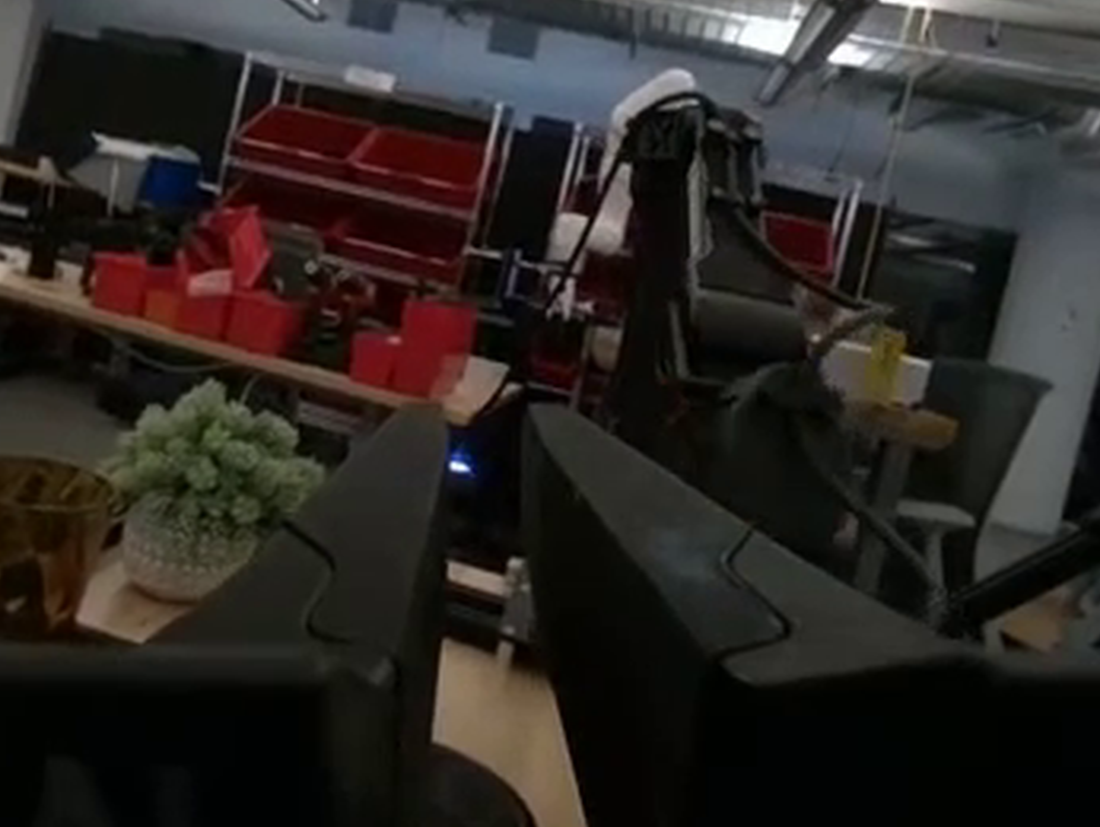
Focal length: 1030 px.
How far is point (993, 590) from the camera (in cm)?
69.0
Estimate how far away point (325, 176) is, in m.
5.44
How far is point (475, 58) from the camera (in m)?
5.22
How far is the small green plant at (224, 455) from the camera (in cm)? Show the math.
Actual size ~ 9.8 cm
Edges: (184, 529), (250, 409)
Apparent size = sqrt((250 - 184)**2 + (529 - 409)**2) = 137 px
Depth = focal length * actual size / apparent size = 1030 * 9.8 / 137 = 73.7 cm
